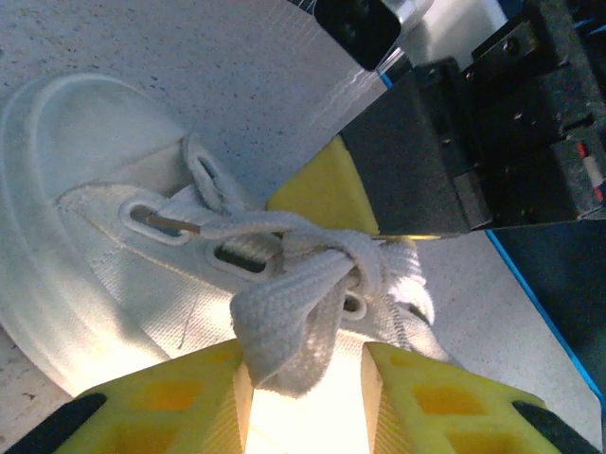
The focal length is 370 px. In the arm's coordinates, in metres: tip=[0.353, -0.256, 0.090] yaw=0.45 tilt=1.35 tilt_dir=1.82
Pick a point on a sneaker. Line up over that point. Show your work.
Sneaker: pixel (112, 293)
Going straight down, the gripper lands at: (307, 361)
Offset right in the image ≈ -0.044 m
Offset up in the image ≈ 0.020 m
Image right, in the arm's axes = (cos(yaw), sin(yaw)) = (cos(0.45), sin(0.45)) = (0.900, 0.435)
Image up, in the arm's axes = (-sin(yaw), cos(yaw)) = (-0.435, 0.900)
Move = offset right * image right + offset up * image up = -0.044 * (0.900, 0.435) + 0.020 * (-0.435, 0.900) = (-0.048, -0.001) m
Goal = tip + move = (0.353, -0.256) + (-0.048, -0.001) = (0.305, -0.257) m
Distance to move = sqrt((-0.048)^2 + (-0.001)^2) = 0.048 m
Lined up to begin with (within 0.02 m)? 0.048 >= 0.02, so no
